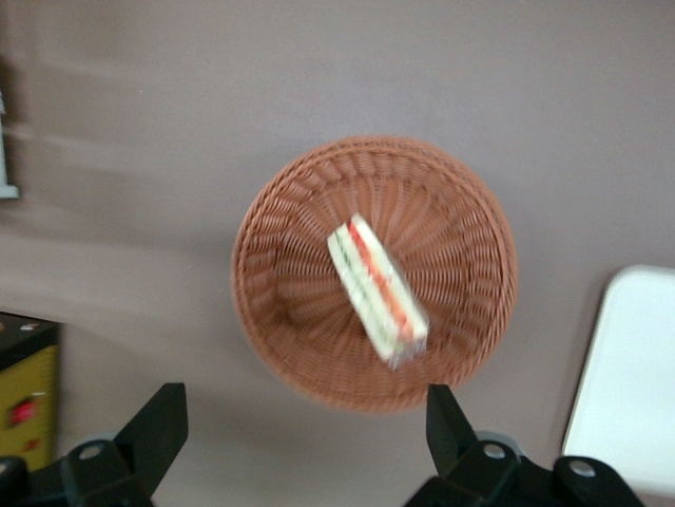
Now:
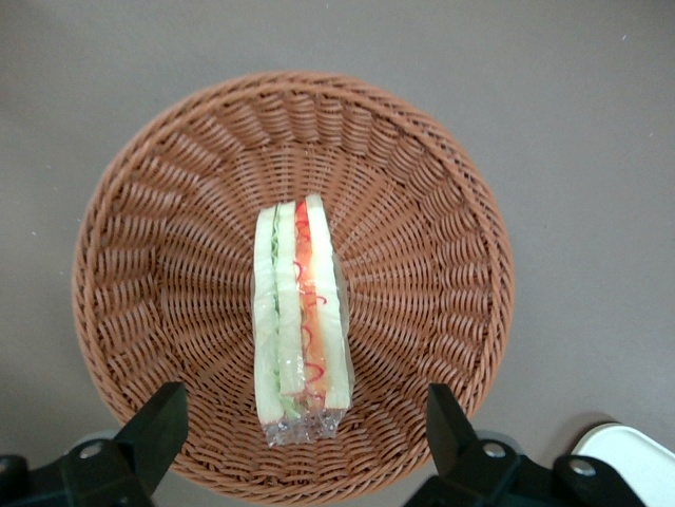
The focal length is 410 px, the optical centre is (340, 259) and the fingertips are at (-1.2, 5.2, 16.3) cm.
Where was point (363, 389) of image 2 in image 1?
[438, 319]
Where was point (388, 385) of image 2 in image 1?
[453, 310]
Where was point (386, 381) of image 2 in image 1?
[451, 309]
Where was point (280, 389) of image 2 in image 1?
[386, 338]
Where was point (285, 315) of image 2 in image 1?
[372, 298]
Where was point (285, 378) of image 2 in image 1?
[386, 332]
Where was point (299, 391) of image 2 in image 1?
[397, 335]
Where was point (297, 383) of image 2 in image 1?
[394, 332]
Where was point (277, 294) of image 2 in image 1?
[362, 287]
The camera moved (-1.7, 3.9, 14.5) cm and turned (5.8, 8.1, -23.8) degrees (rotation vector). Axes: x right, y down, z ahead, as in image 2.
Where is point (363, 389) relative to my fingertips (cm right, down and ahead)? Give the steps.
Same point in image 1: (438, 319)
Lens distortion: small
Corrected for the turn = (438, 319) rotated by (-5.8, -8.1, 23.8) degrees = (341, 383)
Shift in x = 341 − 363 = -22 px
Pixels from centre = 341 − 340 = 1 px
Depth = (focal length × move right − pixels from centre × move ahead) / shift = (410 × (-1.7) − 1 × 14.5) / (-22) = (-697 − 14.5) / (-22) = -711.5 / (-22) = 32.3 cm
Right of the camera = (x − centre x) × depth / focal length = (363 − 340) × 32.3 / 410 = 1.8 cm
Down from the camera = (y − centre y) × depth / focal length = (389 − 259) × 32.3 / 410 = 10.2 cm
Offset = (right, down, depth) − fingertips = (1.8, 10.2, 32.3) − (-1.2, 5.2, 16.3) = (3.0, 5.0, 16.0) cm
Between the fingers? no
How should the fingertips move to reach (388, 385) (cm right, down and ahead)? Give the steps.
Same point in image 1: (453, 310)
Lens distortion: small
Corrected for the turn = (453, 310) rotated by (-5.8, -8.1, 23.8) degrees = (358, 380)
Shift in x = 358 − 388 = -30 px
Pixels from centre = 358 − 340 = 18 px
Depth = (focal length × move right − pixels from centre × move ahead) / shift = (410 × (-1.7) − 18 × 14.5) / (-30) = (-697 − 261) / (-30) = -958 / (-30) = 31.9 cm
Right of the camera = (x − centre x) × depth / focal length = (388 − 340) × 31.9 / 410 = 3.7 cm
Down from the camera = (y − centre y) × depth / focal length = (385 − 259) × 31.9 / 410 = 9.8 cm
Offset = (right, down, depth) − fingertips = (3.7, 9.8, 31.9) − (-1.2, 5.2, 16.3) = (4.9, 4.6, 15.6) cm
Between the fingers? no
